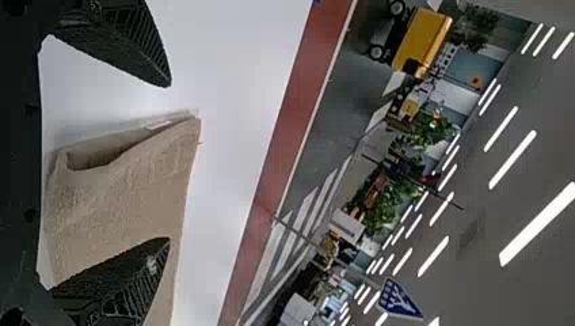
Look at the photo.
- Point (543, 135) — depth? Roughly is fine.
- 4.7 meters
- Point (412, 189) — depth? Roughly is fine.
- 13.5 meters
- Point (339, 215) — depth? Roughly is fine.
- 8.2 meters
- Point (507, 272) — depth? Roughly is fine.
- 3.5 meters
